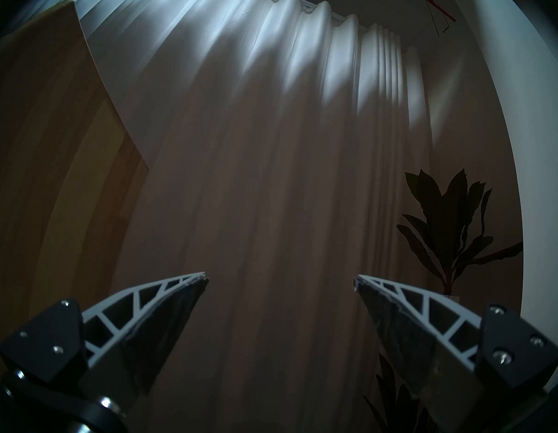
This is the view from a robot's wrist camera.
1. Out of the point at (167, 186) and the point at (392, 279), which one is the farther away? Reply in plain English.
It would be the point at (392, 279).
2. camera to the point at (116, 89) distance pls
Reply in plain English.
Close to 34.3 in.
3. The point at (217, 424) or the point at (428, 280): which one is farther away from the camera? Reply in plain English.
I think the point at (428, 280).
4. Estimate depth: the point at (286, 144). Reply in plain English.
Approximately 39.5 in.
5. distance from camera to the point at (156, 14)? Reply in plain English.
I'd say 39.8 in.
